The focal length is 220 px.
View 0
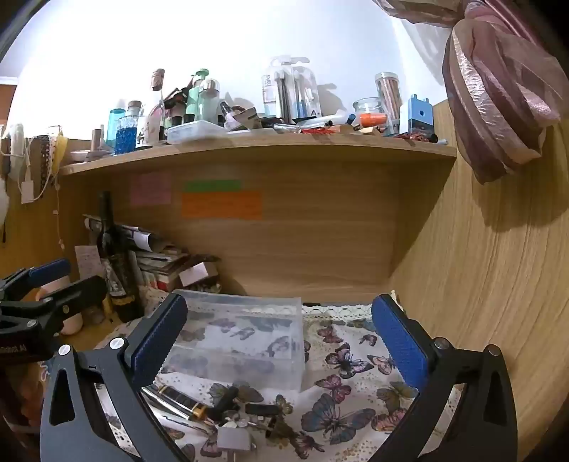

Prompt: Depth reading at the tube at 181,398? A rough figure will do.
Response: I'd estimate 22 centimetres.

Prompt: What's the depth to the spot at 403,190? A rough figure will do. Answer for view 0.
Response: About 43 centimetres from the camera.

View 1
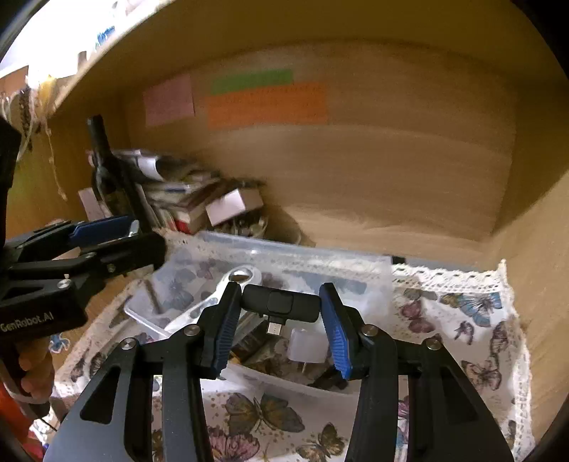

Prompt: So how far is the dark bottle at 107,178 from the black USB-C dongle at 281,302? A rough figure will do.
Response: They're about 32 centimetres apart.

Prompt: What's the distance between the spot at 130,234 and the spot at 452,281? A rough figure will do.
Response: approx 40 centimetres

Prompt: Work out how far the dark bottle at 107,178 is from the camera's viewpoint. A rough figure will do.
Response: Somewhere near 25 centimetres.

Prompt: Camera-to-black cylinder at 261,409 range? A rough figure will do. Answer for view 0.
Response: Roughly 23 centimetres from the viewpoint.

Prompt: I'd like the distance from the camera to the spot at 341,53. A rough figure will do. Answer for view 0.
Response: The spot at 341,53 sits about 40 centimetres away.

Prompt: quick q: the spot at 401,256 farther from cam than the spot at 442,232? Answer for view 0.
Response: Yes.

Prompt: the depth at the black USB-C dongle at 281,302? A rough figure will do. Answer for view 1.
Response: I'd estimate 11 centimetres.

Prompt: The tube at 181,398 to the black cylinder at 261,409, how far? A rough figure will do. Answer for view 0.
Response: Somewhere around 11 centimetres.

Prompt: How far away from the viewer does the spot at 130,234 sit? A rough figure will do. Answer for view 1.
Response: I'd say 15 centimetres.

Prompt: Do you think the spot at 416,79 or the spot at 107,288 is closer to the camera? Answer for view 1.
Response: The nearer one is the spot at 416,79.

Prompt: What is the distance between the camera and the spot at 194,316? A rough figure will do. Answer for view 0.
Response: The spot at 194,316 sits about 44 centimetres away.

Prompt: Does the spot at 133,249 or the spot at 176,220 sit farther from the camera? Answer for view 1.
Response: The spot at 176,220, it's more distant.

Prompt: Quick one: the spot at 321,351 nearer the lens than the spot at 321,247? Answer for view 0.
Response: Yes.

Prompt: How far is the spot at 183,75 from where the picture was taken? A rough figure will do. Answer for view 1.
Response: Maybe 30 centimetres.

